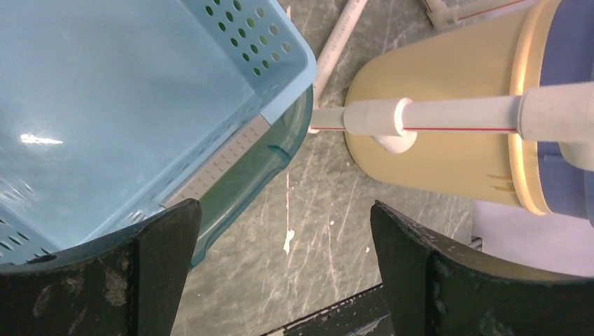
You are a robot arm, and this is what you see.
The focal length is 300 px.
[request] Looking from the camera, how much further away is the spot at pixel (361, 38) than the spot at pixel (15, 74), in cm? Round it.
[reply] about 28 cm
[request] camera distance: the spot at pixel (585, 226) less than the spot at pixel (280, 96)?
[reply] no
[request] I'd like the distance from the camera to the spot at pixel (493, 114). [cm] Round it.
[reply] about 20 cm
